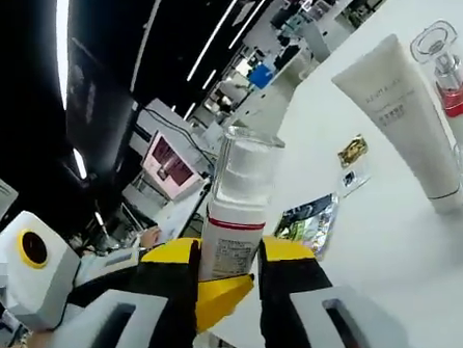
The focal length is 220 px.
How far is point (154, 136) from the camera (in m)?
0.760
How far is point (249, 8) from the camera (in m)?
5.057
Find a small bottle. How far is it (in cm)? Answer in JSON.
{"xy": [249, 154], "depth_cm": 9.2}
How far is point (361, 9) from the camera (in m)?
2.341
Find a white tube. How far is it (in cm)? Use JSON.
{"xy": [383, 85], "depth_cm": 11.6}
